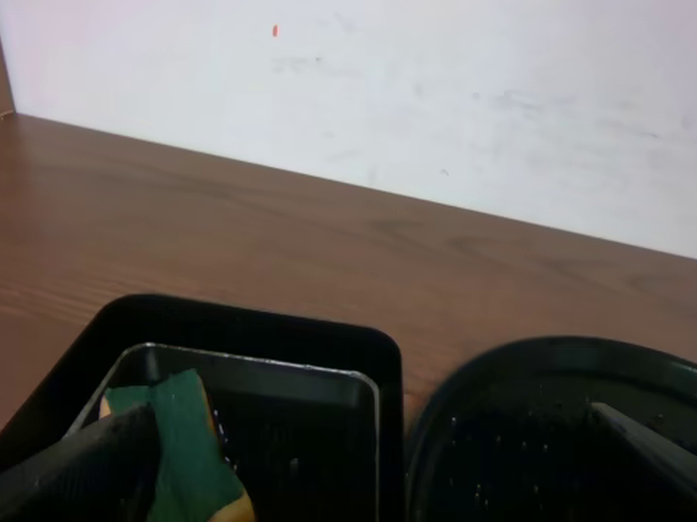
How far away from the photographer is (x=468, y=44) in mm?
512

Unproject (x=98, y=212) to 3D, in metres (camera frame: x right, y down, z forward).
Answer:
(-0.243, -0.047, 0.468)

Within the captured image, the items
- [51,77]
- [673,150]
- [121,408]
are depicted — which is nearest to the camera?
[121,408]

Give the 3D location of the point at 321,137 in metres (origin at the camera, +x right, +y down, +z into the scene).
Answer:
(-0.033, -0.156, 0.597)

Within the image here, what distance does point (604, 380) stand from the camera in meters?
0.35

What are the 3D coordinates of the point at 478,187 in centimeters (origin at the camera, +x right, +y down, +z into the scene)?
(16.5, -9.3, 59.0)

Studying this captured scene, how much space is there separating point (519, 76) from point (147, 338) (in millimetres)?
460

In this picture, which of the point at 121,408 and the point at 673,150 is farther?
the point at 673,150

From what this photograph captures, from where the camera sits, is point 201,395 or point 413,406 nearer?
point 201,395

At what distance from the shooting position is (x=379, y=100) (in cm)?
56.1

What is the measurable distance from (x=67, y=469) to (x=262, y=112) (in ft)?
1.88

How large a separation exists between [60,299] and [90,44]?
40.1cm

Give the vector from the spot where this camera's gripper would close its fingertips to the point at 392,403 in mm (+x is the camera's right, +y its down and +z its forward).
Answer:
(24, 53, 192)

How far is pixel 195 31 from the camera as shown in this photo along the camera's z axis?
22.26 inches

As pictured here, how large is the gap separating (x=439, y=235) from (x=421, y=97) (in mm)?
165

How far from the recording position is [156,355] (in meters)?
0.32

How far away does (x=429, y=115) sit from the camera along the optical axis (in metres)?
0.56

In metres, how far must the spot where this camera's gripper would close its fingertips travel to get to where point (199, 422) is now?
0.17

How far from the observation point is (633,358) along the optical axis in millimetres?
351

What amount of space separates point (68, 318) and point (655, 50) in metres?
0.60

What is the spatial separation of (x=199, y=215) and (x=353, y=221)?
0.16m

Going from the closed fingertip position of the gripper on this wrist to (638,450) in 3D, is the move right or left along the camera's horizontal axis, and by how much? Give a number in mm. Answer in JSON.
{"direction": "right", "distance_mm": 43}

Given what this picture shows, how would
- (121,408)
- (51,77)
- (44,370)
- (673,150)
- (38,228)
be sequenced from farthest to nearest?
(51,77), (673,150), (38,228), (44,370), (121,408)

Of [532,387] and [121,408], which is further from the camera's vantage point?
[532,387]

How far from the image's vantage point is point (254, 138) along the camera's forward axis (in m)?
0.62

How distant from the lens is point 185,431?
23.7 cm

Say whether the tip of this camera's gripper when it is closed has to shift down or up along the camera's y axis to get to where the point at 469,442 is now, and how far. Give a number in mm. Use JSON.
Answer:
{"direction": "down", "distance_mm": 82}
